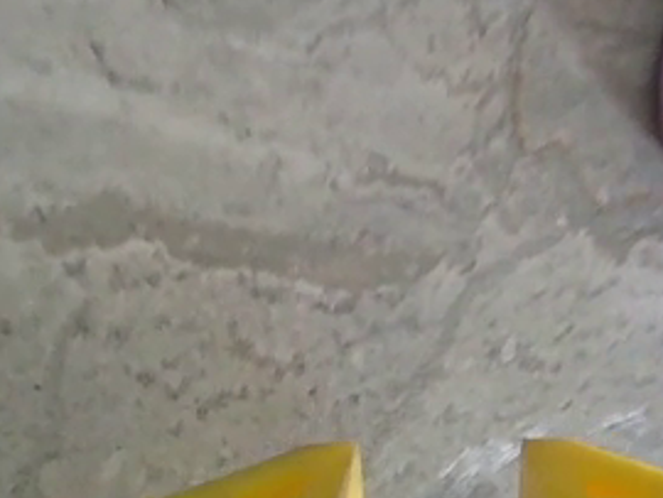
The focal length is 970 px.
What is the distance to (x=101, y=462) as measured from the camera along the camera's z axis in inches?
3.77

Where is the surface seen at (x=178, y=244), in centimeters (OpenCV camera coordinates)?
(-1.4, -0.1, 9.4)

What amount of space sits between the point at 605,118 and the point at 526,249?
2.0 cm

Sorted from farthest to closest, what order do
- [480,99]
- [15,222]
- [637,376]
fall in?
1. [637,376]
2. [480,99]
3. [15,222]

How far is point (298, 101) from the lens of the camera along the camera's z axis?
0.320ft

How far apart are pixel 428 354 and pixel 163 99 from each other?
45 millimetres

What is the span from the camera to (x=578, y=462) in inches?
3.29

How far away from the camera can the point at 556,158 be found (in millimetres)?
119

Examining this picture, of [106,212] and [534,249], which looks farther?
[534,249]

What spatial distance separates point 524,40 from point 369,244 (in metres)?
0.03

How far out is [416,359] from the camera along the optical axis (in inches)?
4.48

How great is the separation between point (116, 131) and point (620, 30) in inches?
2.65

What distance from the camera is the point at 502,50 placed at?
0.11m

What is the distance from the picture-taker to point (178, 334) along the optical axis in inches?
3.81

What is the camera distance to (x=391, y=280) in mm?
109

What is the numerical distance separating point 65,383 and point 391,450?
0.04 metres

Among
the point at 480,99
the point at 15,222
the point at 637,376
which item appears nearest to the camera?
the point at 15,222

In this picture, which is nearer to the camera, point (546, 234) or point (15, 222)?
point (15, 222)

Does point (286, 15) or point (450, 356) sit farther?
point (450, 356)

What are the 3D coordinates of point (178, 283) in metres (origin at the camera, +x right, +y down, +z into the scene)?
(-0.015, 0.003, 0.095)

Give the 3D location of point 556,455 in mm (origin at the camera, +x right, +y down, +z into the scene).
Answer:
(20, 18, 86)

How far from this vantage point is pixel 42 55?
0.273ft
